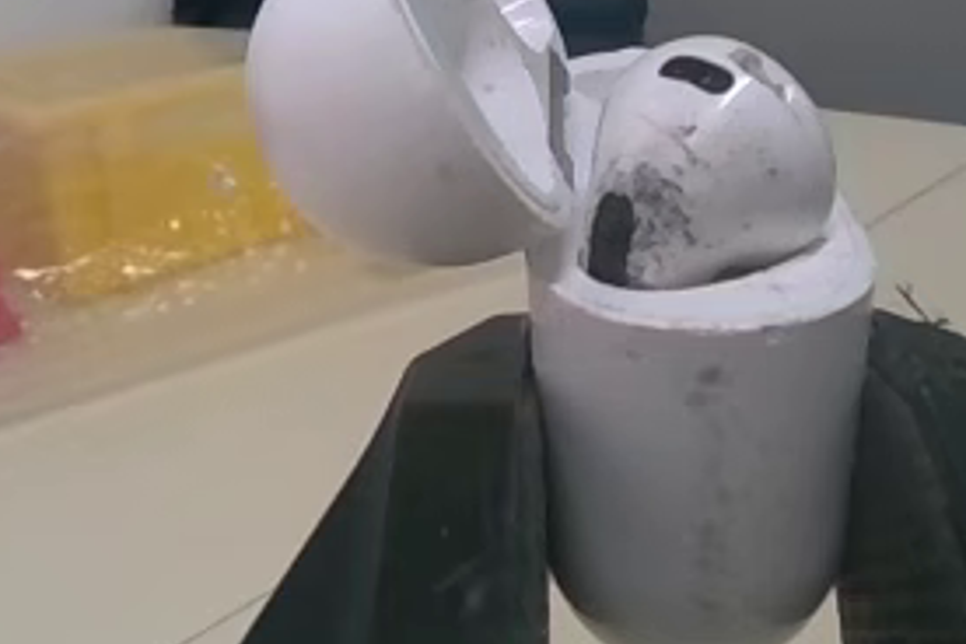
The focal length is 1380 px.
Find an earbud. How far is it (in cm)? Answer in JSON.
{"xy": [715, 159], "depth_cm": 7.5}
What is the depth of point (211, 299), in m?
0.489
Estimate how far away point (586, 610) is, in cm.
8.4
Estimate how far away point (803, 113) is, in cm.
7.9
